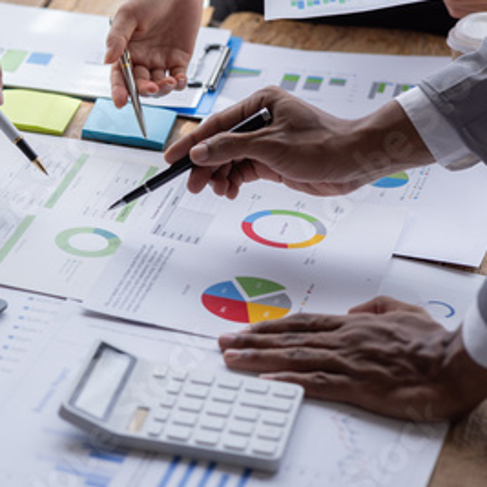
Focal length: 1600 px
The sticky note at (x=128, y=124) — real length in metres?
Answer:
0.07
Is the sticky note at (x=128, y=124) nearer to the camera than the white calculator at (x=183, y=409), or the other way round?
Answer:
white calculator
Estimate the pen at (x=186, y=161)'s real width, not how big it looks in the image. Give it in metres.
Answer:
0.01
